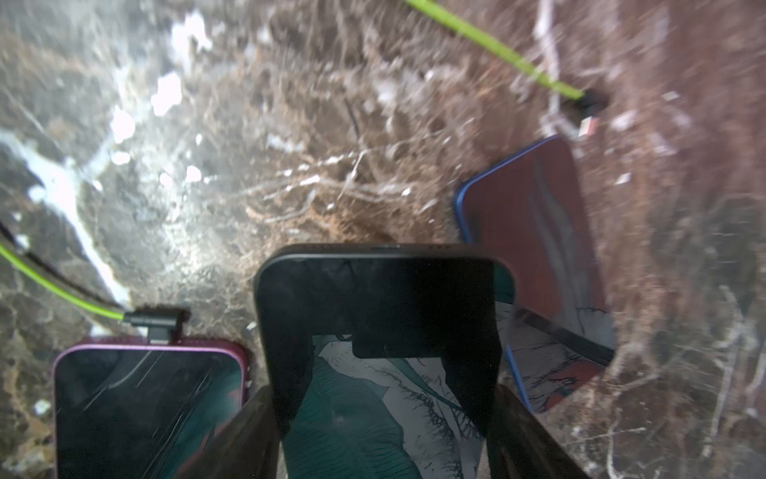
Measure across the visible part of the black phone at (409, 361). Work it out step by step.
Physical size ≈ 6.6 cm
Edge pixels: (266, 361), (501, 361)
Size in the image = 501 - 266 = 235 px
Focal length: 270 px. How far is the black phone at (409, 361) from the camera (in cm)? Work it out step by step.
Distance = focal length * physical size / size in the image = 270 * 6.6 / 235 = 7.6 cm
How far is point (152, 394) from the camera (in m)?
0.117
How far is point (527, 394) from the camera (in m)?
0.166
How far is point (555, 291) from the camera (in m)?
0.156
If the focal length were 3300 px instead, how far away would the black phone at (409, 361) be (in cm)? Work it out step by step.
Distance = focal length * physical size / size in the image = 3300 * 6.6 / 235 = 92.7 cm
